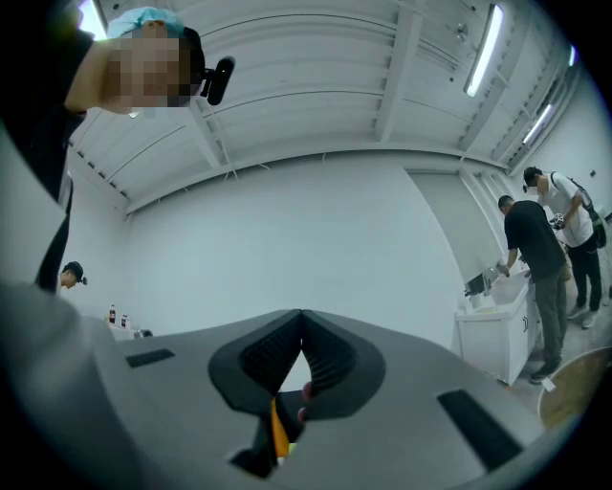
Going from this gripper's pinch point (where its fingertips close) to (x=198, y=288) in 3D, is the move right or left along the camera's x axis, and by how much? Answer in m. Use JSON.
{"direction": "left", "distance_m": 0.816}

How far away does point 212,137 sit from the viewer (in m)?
1.085

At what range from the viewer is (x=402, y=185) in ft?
4.244

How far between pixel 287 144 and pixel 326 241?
105.7 cm

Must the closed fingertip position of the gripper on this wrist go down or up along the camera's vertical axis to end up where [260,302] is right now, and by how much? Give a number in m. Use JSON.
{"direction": "down", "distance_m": 0.360}

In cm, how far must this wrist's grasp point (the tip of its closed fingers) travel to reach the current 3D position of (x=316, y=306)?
86.1

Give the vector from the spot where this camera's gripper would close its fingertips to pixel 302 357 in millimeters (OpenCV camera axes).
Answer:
(-12, 663, 646)

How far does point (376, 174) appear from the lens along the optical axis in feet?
4.434

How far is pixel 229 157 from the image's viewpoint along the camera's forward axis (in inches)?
50.45

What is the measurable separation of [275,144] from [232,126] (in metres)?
0.456

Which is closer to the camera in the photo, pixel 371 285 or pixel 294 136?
pixel 371 285

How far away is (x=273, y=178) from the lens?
135.8cm

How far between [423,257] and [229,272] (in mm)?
1505

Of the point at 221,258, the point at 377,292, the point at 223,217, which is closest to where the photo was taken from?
the point at 377,292

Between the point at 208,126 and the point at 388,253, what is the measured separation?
1.903 meters

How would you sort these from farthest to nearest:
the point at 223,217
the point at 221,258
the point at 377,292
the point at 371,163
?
1. the point at 371,163
2. the point at 223,217
3. the point at 221,258
4. the point at 377,292

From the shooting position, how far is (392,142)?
1.345 m

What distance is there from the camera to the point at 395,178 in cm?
133.3

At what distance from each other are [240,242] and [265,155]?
871mm

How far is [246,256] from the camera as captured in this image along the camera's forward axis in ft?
3.403

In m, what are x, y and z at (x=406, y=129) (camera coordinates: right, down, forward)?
(1.287, -1.411, 1.370)

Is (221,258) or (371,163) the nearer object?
(221,258)

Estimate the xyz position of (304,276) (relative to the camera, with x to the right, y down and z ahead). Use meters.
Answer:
(-0.009, 0.241, 0.965)

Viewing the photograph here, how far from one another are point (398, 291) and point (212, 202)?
1768mm

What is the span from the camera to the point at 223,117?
969mm

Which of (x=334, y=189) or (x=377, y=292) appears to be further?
(x=334, y=189)

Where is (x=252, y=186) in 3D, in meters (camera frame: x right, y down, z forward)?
(-0.515, -0.529, 1.330)
